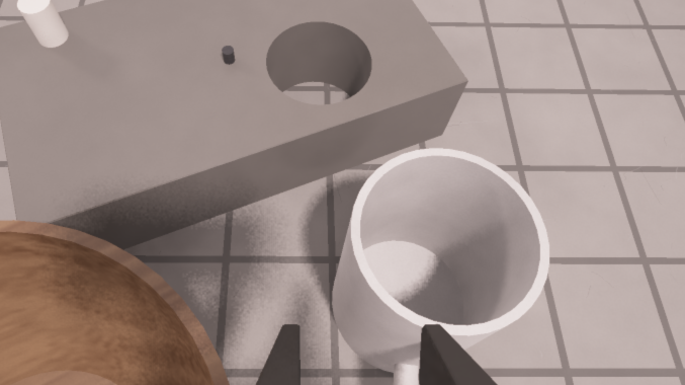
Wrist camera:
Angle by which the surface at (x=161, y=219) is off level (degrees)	90
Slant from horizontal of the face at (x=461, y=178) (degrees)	90
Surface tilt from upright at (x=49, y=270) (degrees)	20
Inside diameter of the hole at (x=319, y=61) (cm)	5
